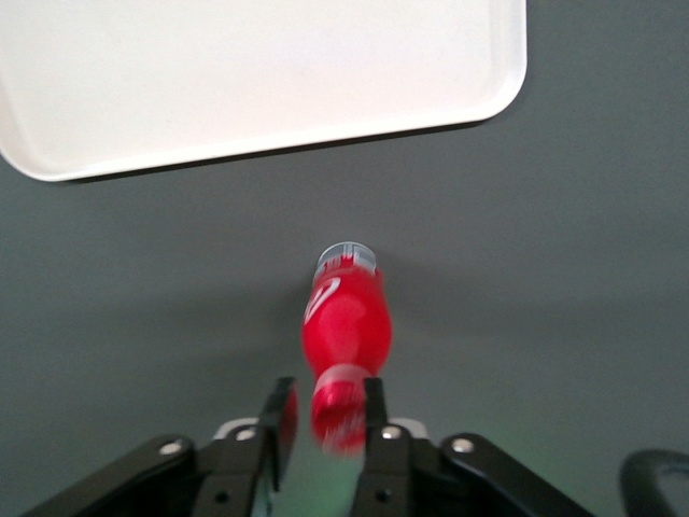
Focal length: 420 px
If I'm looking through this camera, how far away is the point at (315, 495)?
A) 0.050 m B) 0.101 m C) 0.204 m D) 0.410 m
D) 0.410 m
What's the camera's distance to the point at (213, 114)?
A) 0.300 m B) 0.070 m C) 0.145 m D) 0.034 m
A) 0.300 m
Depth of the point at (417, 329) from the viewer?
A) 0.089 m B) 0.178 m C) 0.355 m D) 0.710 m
C) 0.355 m
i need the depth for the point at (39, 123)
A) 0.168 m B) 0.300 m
B) 0.300 m
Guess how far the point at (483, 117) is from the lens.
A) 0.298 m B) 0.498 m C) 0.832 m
A) 0.298 m
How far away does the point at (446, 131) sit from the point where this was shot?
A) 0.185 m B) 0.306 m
B) 0.306 m
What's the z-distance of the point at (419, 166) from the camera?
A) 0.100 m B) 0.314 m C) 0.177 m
B) 0.314 m
